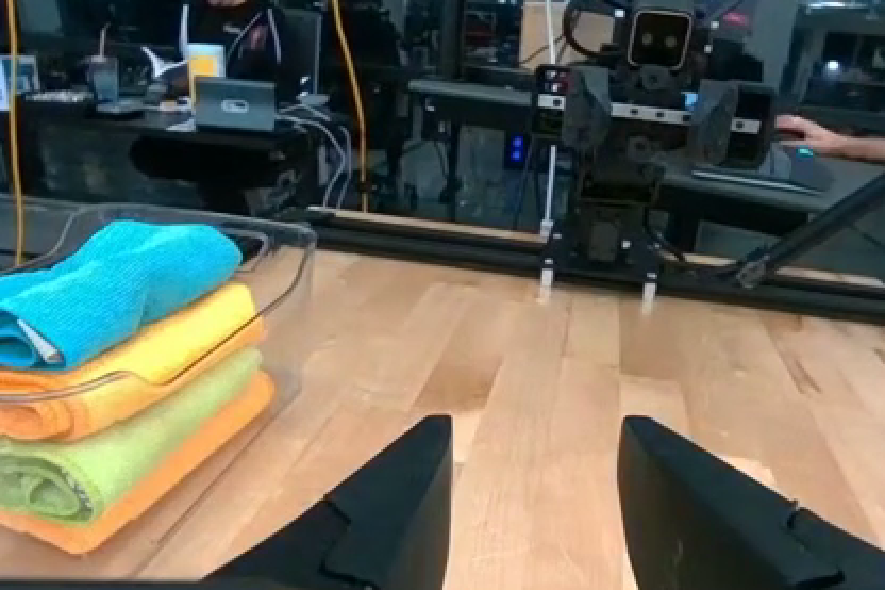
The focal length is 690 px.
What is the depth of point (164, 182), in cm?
252.4
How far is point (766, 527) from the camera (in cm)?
6.8
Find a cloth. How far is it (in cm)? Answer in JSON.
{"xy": [186, 343], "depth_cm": 35.5}
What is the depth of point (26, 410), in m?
0.291
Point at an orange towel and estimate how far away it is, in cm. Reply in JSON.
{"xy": [77, 539], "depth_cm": 30.8}
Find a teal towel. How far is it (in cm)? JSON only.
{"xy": [35, 320], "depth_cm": 28.3}
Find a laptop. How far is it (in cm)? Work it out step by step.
Location: (232, 107)
Edge pixels: (196, 102), (275, 106)
Apparent span = sqrt((275 - 196)^2 + (106 - 102)^2) = 79 px
Physical span: about 24.5 cm
Depth = focal length * physical span / apparent span = 690 * 24.5 / 79 = 214.0 cm
